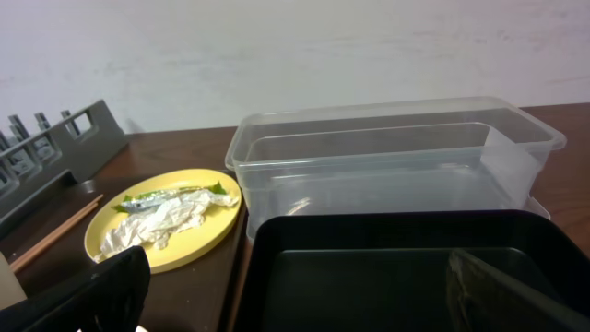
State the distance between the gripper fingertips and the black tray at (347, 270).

about 214 millimetres

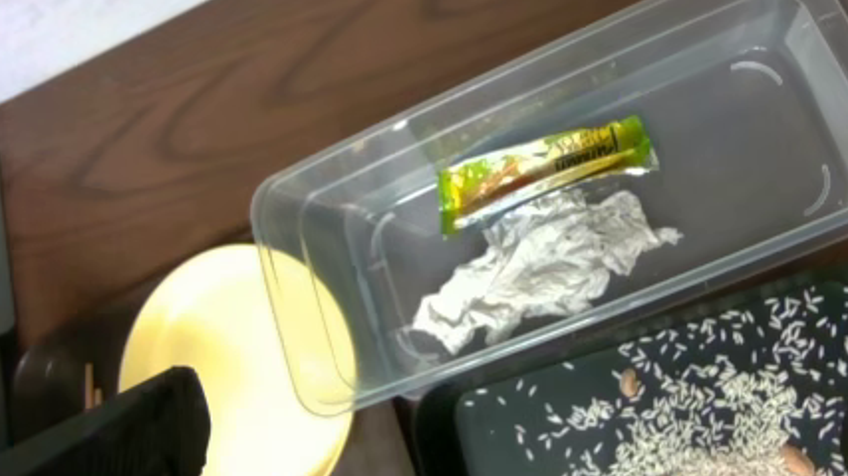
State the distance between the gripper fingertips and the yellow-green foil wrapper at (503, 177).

about 306 millimetres

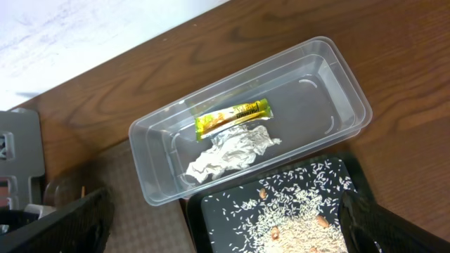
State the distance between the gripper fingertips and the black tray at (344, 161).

about 323 millimetres

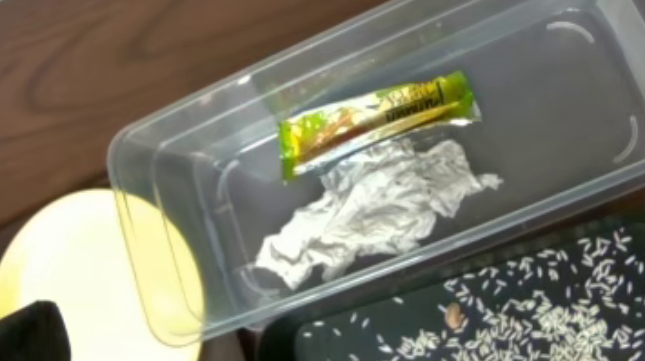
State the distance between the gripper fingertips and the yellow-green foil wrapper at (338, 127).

about 306 millimetres

